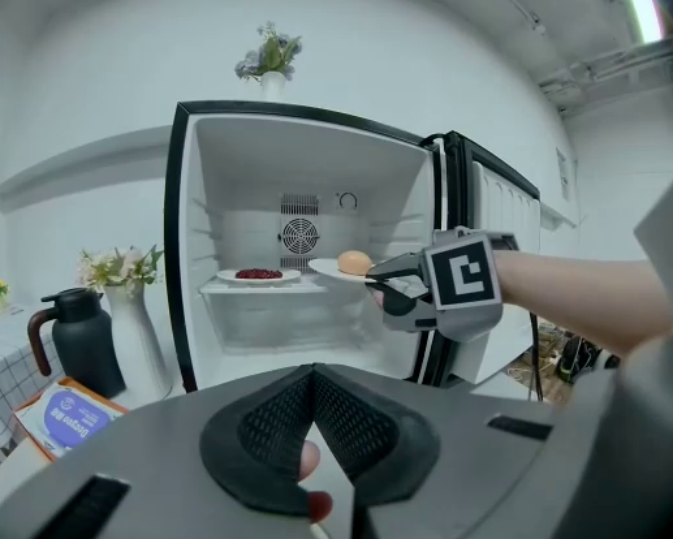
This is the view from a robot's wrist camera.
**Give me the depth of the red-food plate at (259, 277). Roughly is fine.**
298 mm

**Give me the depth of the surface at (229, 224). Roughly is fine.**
389 mm

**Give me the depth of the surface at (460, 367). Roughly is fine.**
315 mm

